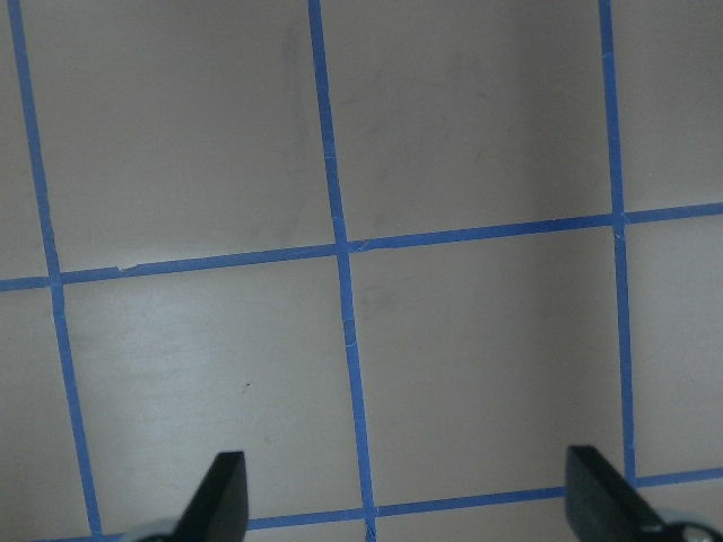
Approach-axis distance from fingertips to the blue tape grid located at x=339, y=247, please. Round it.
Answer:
0.29 meters forward.
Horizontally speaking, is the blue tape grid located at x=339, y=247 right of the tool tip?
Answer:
no
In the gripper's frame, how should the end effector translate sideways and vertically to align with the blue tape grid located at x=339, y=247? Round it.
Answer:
0.03 meters left / 0.05 meters up.
